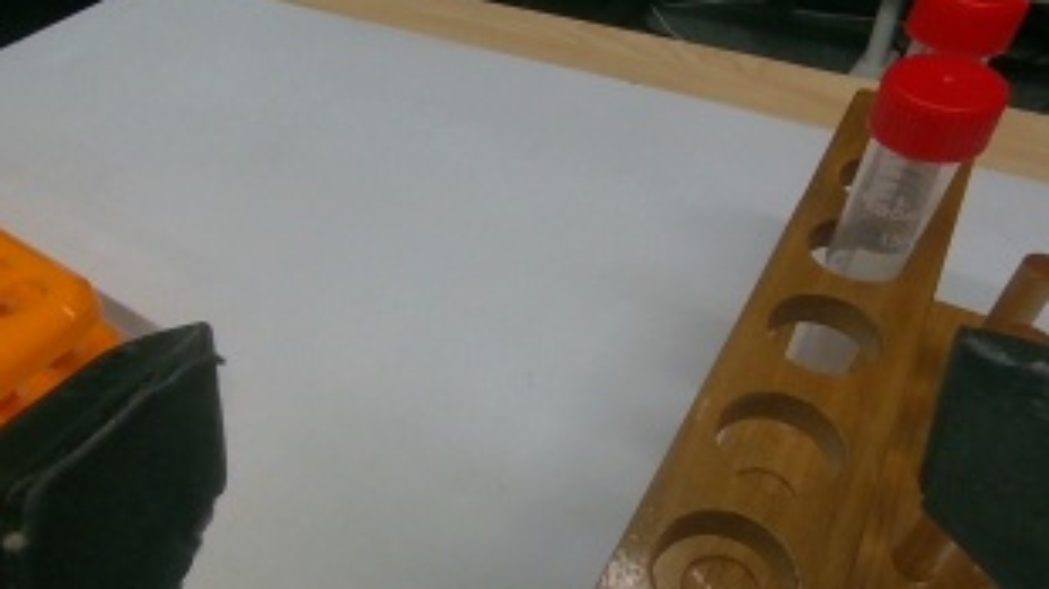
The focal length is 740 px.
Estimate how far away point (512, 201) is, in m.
0.332
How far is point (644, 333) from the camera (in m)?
0.270
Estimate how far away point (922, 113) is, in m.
0.129
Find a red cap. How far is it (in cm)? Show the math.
Location: (942, 93)
Edges: (885, 81), (988, 133)
Apparent size = sqrt((988 - 885)**2 + (133 - 81)**2) = 115 px
Real size ~ 1.9 cm
Depth = focal length * real size / apparent size = 740 * 1.9 / 115 = 12.2 cm
